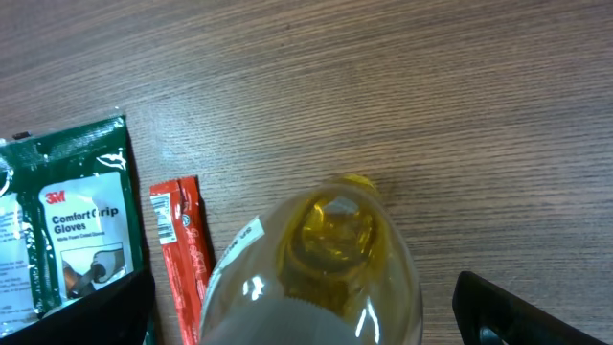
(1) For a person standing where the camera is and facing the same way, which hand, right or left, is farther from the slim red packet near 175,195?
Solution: Right.
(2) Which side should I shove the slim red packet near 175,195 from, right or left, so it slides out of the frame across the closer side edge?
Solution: Right.
